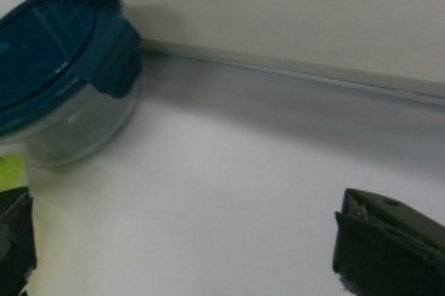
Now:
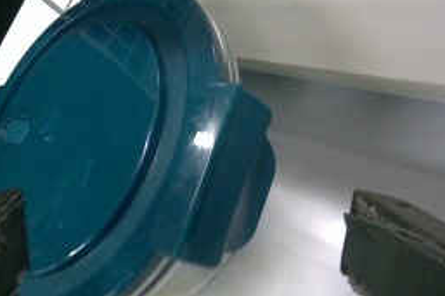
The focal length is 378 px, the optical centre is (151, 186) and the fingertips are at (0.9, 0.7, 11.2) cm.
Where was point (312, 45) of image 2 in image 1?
[174, 34]
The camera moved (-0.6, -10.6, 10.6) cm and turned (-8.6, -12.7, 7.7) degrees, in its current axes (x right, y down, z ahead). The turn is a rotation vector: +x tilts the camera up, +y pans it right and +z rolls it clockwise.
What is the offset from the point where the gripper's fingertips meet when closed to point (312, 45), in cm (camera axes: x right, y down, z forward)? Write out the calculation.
Same point in image 1: (174, 34)
Lens distortion: small
Corrected for the turn = (174, 34) rotated by (8.6, 12.7, -7.7) degrees = (238, -52)
Shift in y = -52 - 45 = -97 px
Pixels from centre = -52 - 186 = -238 px
Depth = (focal length * move down - pixels from centre * move ahead) / shift = (378 * (-10.6) - (-238) * 10.6) / (-97) = (-4006.8 - (-2522.8)) / (-97) = -1484 / (-97) = 15.3 cm
Right of the camera = (x - centre x) * depth / focal length = (312 - 151) * 15.3 / 378 = 6.5 cm
Down from the camera = (y - centre y) * depth / focal length = (45 - 186) * 15.3 / 378 = -5.7 cm
From the fingertips = (right, down, depth) - fingertips = (6.5, -5.7, 15.3) - (0.9, 0.7, 11.2) = (5.6, -6.4, 4.1) cm
Would the fingertips close on that exact spot? no
